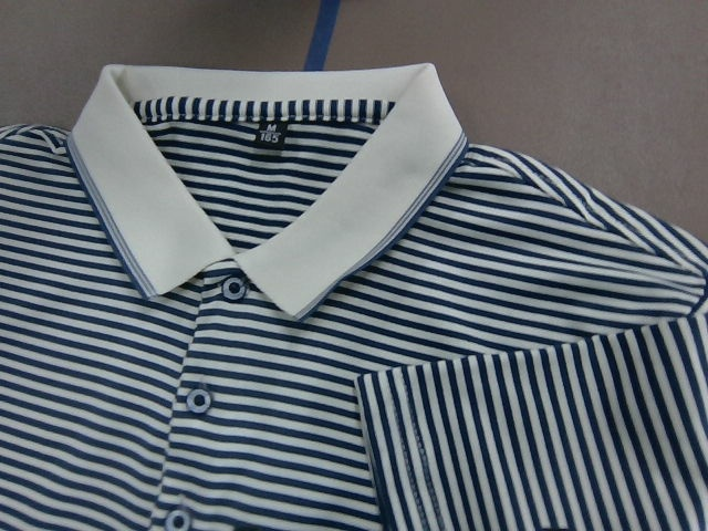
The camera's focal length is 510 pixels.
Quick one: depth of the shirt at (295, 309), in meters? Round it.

The shirt at (295, 309) is at a depth of 0.21 metres.

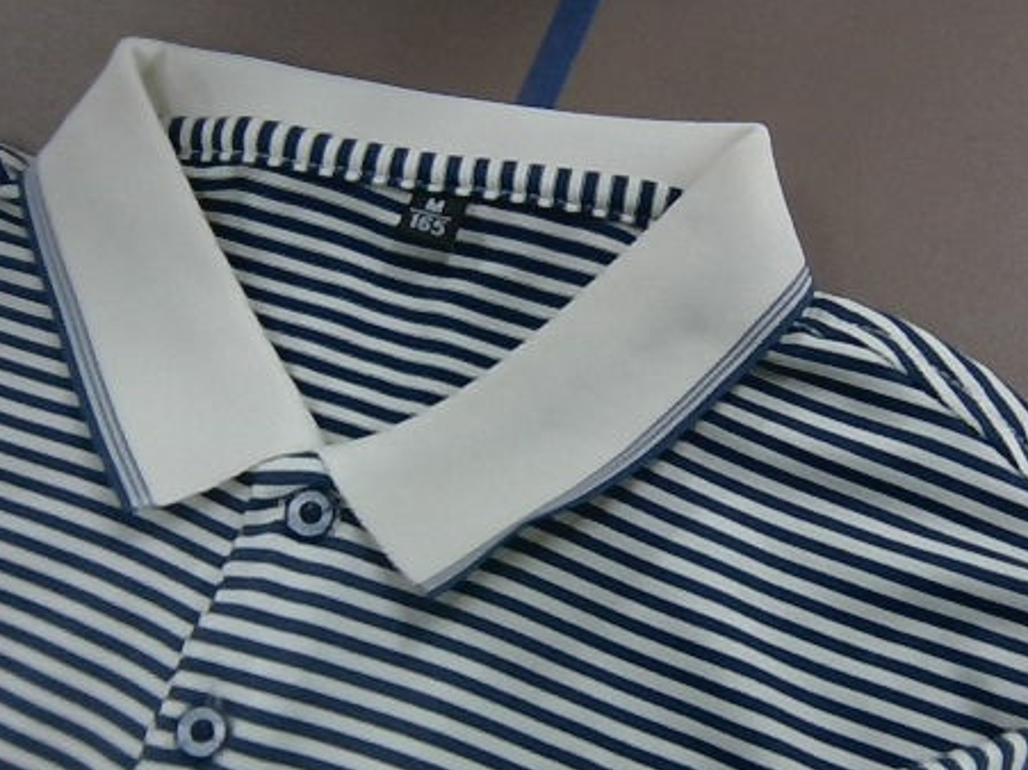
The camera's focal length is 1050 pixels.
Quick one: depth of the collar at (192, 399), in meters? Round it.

The collar at (192, 399) is at a depth of 0.24 metres.

